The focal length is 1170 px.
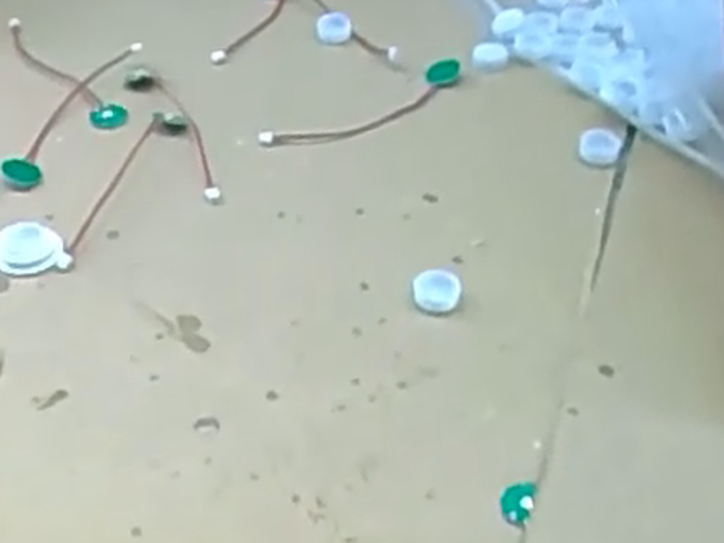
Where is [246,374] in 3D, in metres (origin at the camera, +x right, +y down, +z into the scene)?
(-0.034, 0.030, 0.347)

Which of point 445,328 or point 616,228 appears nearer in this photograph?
point 445,328

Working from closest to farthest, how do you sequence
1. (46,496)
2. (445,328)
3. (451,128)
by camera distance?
(46,496) < (445,328) < (451,128)

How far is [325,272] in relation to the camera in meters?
0.380

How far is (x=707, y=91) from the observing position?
17.05 inches

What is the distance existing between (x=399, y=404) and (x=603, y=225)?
10.8cm

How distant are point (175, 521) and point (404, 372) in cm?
8.1

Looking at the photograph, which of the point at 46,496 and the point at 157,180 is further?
the point at 157,180

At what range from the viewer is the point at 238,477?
320mm

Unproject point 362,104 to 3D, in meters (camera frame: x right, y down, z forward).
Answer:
(0.000, -0.065, 0.452)

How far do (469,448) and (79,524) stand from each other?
0.107 m

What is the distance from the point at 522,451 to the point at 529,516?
22mm

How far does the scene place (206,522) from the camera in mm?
308

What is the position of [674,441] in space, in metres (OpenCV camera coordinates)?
(0.085, 0.046, 0.327)

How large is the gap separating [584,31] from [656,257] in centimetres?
13.2

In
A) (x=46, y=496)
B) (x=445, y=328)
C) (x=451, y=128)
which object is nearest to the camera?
(x=46, y=496)

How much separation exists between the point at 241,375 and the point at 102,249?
78mm

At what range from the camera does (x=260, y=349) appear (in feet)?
1.160

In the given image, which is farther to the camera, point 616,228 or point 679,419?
point 616,228

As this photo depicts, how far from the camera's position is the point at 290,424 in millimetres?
334

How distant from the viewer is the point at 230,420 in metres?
0.333

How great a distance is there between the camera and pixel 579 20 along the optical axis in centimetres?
49.1

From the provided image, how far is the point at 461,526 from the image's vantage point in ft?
1.007
